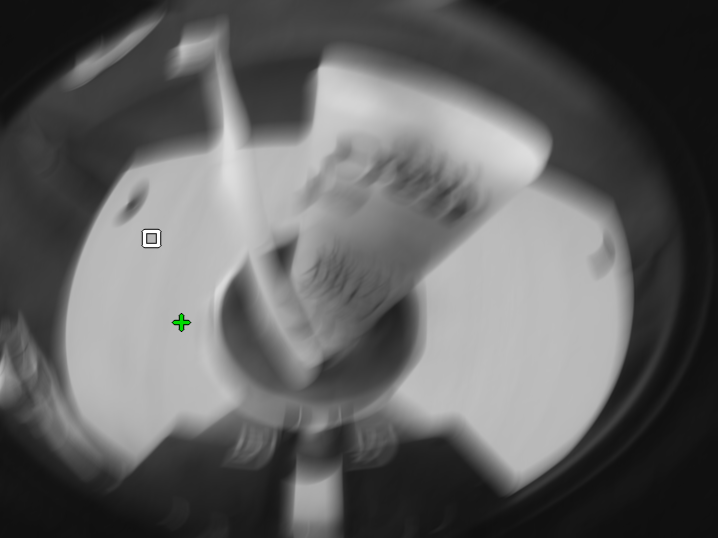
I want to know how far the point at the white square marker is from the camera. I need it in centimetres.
21.4

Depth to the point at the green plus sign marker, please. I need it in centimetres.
18.7

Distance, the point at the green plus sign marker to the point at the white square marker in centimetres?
13.0

